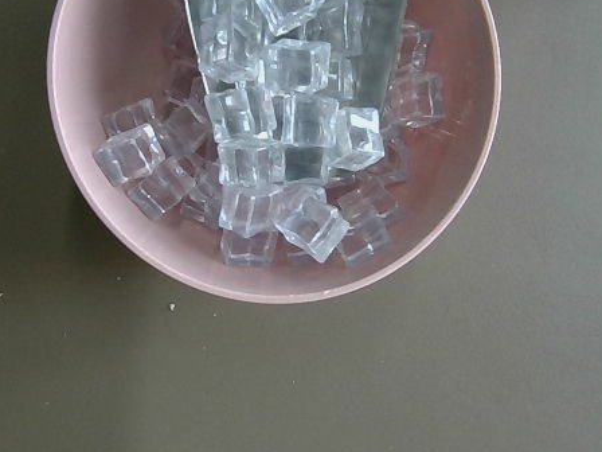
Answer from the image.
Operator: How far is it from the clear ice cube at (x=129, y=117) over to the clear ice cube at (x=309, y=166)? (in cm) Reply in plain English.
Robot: About 9.4 centimeters apart.
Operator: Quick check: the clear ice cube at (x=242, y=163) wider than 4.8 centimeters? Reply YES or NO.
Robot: NO
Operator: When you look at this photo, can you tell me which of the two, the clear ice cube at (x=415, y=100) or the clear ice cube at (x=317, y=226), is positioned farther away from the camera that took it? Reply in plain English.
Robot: The clear ice cube at (x=415, y=100) is the more distant one.
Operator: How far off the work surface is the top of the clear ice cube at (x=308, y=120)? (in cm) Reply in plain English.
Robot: Its top is 9.9 centimeters up.
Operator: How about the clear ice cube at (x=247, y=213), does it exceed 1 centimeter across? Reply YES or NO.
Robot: YES
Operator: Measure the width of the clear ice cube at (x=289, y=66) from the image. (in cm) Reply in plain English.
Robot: About 2.9 centimeters, judging by the image.
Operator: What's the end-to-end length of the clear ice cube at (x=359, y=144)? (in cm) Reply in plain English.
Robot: Estimated 2.9 centimeters.
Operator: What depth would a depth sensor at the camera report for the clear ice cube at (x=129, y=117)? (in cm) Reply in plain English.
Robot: The camera is 31.1 centimeters from the clear ice cube at (x=129, y=117).
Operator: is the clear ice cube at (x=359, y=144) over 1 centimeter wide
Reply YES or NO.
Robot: YES
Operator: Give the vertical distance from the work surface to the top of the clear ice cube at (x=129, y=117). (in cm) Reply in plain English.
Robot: Its top is 5.5 centimeters up.
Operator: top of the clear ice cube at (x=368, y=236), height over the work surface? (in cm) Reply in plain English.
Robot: Its top is 8.2 centimeters up.
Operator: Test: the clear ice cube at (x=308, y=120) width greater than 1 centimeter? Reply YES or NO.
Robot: YES
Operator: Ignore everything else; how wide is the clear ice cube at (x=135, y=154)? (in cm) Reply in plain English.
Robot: Something like 3.1 centimeters.
